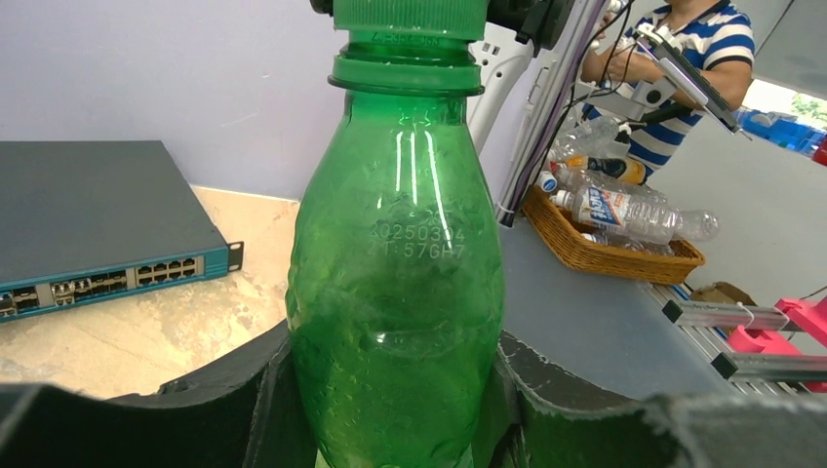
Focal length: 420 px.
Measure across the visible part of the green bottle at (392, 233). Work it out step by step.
Real size ≈ 4.4 cm
Endpoints: (295, 233), (496, 233)
Size in pixels = 496 - 295 = 201 px
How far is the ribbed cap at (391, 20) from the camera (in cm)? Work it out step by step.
Real size ≈ 2.8 cm
Endpoints: (334, 20), (485, 20)
Size in pixels = 485 - 334 = 151 px
Depth = focal length * real size / size in pixels = 420 * 2.8 / 151 = 7.8 cm
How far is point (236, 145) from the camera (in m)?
0.679
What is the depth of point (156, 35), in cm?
57.4
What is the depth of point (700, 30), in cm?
133.6
